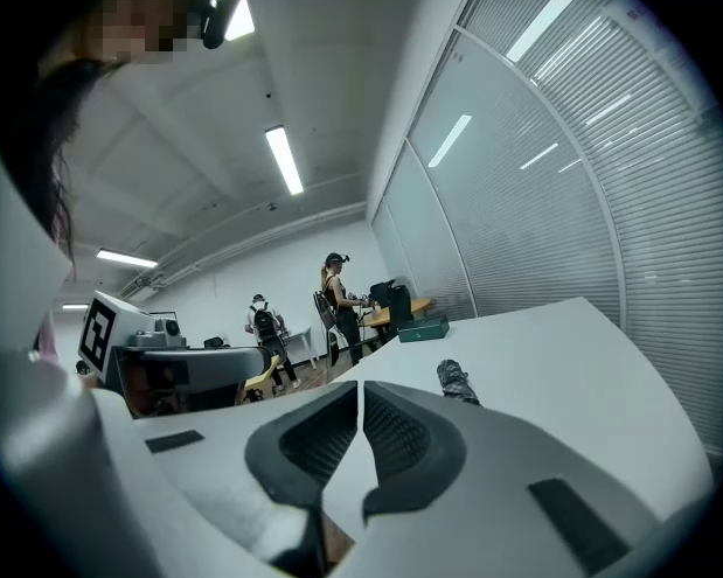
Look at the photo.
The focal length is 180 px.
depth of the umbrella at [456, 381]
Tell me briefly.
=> Depth: 0.36 m.
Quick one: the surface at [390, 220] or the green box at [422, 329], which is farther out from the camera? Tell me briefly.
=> The surface at [390, 220].
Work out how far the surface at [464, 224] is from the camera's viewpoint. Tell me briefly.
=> 1.21 m from the camera.
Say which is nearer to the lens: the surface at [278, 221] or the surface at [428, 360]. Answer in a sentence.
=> That's the surface at [428, 360].
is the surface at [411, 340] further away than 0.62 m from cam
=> yes
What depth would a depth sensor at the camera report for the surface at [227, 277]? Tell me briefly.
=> Roughly 3.28 m from the viewpoint.
